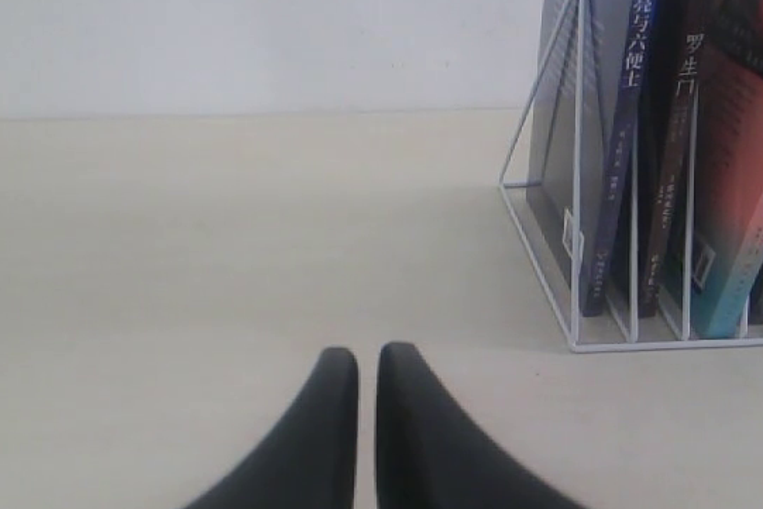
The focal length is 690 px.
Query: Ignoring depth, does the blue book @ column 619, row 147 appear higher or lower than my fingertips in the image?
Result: Higher
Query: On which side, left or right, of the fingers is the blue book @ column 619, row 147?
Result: Right
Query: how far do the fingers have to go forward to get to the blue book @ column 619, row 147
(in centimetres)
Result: ~26.8 cm
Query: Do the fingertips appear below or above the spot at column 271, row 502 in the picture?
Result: Above
